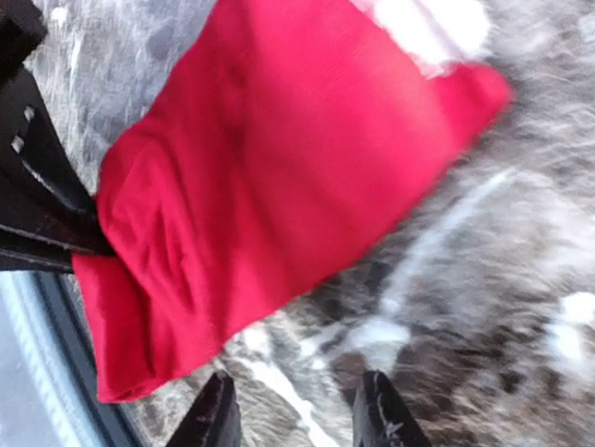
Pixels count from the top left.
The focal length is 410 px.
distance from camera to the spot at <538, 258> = 0.07 m
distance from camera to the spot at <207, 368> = 0.13 m
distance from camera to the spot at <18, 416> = 0.30 m
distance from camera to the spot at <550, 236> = 0.07 m
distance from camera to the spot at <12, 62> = 0.10 m
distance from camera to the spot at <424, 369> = 0.09 m
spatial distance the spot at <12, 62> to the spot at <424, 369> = 0.14 m
